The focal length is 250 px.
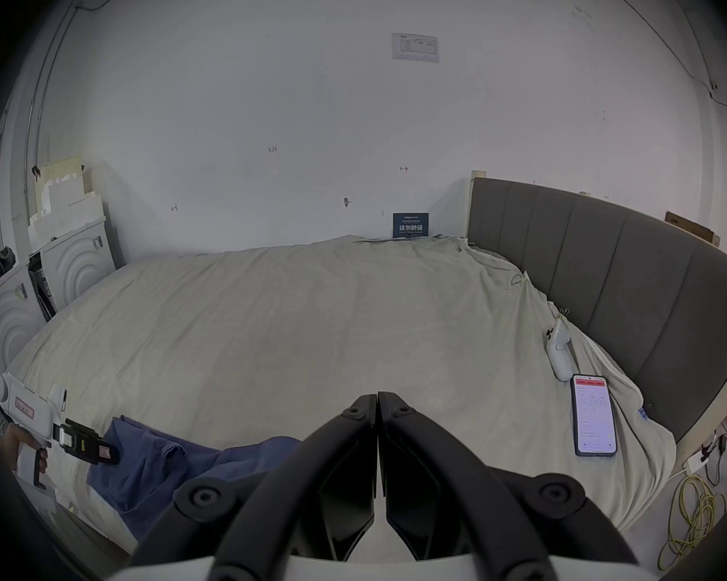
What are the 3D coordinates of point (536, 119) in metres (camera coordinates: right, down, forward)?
(0.898, -0.914, 0.865)

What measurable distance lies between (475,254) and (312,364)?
2.171 feet

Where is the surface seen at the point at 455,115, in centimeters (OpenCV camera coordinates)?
(41.4, -82.5, 90.4)

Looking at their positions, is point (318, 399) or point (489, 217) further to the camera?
point (489, 217)

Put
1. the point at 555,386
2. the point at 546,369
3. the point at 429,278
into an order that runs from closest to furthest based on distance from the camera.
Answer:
the point at 555,386 < the point at 546,369 < the point at 429,278

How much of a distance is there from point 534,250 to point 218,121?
143.3cm

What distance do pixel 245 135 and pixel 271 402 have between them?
115.9cm

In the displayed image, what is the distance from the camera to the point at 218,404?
0.339 meters

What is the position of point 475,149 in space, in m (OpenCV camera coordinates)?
(0.533, -0.686, 0.979)

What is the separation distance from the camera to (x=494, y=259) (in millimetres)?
714

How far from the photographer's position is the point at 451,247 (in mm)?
921

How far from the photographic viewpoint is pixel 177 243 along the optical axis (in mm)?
1155

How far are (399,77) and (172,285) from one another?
1280 mm

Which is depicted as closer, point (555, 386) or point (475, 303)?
point (555, 386)

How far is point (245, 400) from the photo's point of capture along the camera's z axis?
35.2cm

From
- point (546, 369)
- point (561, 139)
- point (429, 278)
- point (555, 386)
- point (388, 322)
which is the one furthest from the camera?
point (561, 139)

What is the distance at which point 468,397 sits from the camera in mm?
337

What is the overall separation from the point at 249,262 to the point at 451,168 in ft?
3.260

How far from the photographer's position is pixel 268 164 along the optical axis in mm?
1009

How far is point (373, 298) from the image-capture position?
0.606 metres

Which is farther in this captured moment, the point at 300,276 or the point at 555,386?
the point at 300,276

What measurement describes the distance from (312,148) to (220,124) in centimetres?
50.7

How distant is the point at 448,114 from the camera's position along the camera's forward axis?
906mm
